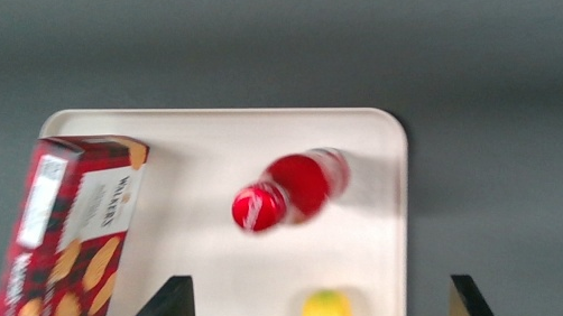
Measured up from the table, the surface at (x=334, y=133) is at 0.0 cm.
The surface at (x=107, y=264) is 1.6 cm above the table.
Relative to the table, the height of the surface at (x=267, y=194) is 17.3 cm.
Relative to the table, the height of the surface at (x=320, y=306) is 4.0 cm.
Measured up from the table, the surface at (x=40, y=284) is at 9.7 cm.
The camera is 40.9 cm above the table.
